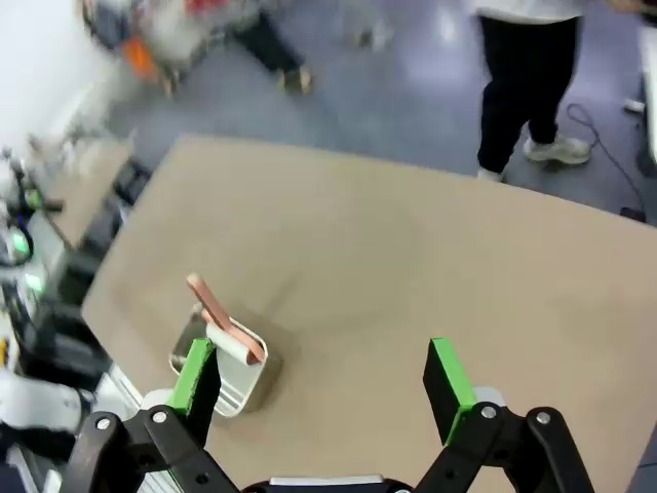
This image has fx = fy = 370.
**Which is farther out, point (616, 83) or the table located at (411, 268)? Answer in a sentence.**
Looking at point (616, 83) and the table located at (411, 268), the one further back is point (616, 83).

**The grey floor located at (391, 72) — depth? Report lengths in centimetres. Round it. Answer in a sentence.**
Seen from the camera, the grey floor located at (391, 72) lies at a depth of 204 centimetres.

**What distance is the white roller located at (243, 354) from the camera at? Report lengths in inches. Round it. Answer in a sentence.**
The white roller located at (243, 354) lies at roughly 21 inches from the camera.

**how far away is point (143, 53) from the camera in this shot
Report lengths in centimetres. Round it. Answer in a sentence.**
The range from the camera to point (143, 53) is 330 centimetres.

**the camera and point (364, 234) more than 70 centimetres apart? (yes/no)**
no

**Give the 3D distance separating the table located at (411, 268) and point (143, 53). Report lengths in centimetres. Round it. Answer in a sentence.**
As the crow flies, the table located at (411, 268) to point (143, 53) is 415 centimetres.

